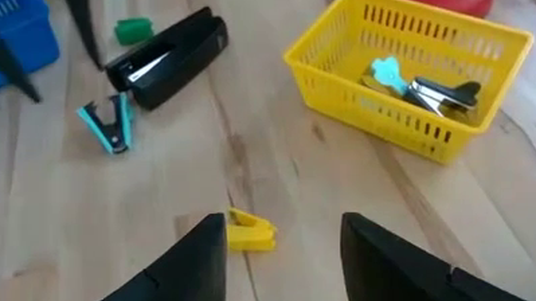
Does the end effector need a leftward or rightward shift to align with the small green tape roll seen at (133,27)?
A. right
B. left
B
Give the distance from the end effector fingertips to the remover seen at (108,125).
A. 30.1 centimeters
B. 123.7 centimeters
C. 61.0 centimeters
A
The black stapler seen at (171,55), left or right of the fingertips, and how much?
A. right 8.5 centimeters
B. left 8.5 centimeters
B
